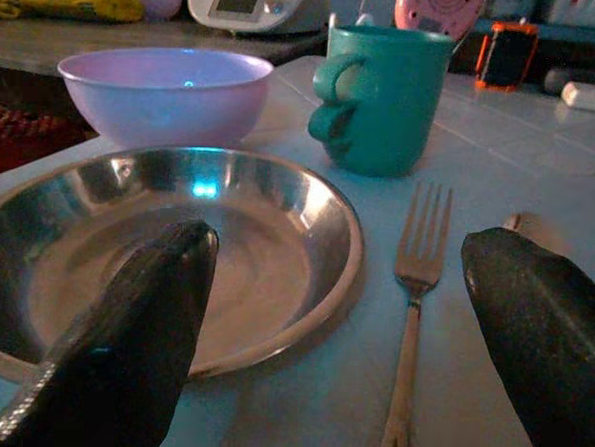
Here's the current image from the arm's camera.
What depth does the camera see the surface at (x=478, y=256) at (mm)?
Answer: 91 millimeters
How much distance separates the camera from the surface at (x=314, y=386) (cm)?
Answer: 12.6 centimeters
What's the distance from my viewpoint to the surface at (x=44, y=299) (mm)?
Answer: 152 millimeters
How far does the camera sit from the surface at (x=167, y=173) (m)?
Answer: 0.207 meters
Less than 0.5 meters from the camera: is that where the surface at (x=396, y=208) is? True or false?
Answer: true
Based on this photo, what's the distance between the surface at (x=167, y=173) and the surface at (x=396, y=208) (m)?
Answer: 0.130 meters
